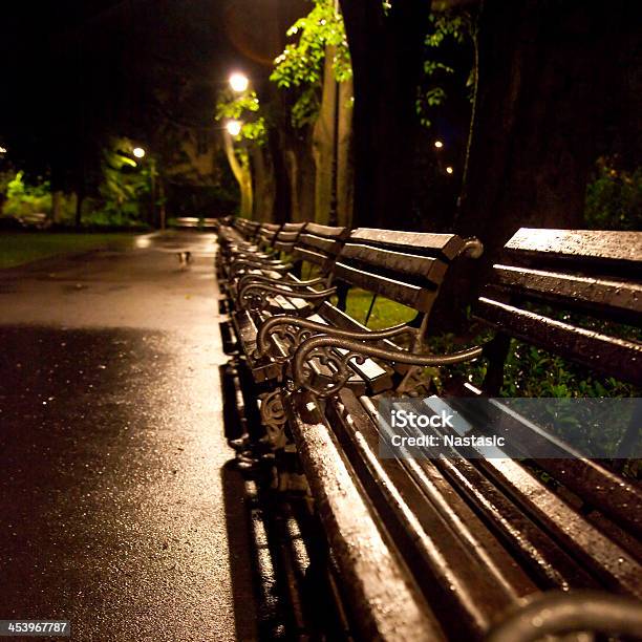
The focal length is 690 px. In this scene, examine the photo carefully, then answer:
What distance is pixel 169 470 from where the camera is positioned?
356 cm

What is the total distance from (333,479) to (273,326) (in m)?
1.39

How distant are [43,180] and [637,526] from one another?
39645 millimetres

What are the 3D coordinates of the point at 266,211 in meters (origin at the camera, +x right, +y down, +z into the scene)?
(-1.97, -3.99, 25.03)

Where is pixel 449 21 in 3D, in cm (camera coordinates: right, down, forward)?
(200, -466, 1069)

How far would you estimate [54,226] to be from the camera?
43.8 meters

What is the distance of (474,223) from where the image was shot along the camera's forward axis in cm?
579

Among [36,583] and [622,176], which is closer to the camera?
[36,583]

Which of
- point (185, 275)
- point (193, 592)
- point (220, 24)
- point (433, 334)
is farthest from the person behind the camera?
point (220, 24)

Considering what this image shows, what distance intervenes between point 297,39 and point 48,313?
1009cm

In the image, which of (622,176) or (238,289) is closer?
(238,289)

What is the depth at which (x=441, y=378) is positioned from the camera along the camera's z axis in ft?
15.4

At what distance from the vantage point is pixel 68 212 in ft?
180

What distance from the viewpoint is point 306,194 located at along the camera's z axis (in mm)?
15750

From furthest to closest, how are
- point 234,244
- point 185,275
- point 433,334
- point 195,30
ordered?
point 195,30 > point 185,275 > point 234,244 > point 433,334

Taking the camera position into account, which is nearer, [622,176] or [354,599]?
[354,599]

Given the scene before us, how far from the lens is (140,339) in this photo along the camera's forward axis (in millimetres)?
7223

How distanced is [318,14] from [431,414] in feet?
34.3

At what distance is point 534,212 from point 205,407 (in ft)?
9.69

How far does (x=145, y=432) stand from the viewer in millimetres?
4152

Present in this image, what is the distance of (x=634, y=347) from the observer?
1.90m

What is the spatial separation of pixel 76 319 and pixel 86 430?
460 cm

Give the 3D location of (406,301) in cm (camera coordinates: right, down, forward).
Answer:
(39, -9, 315)
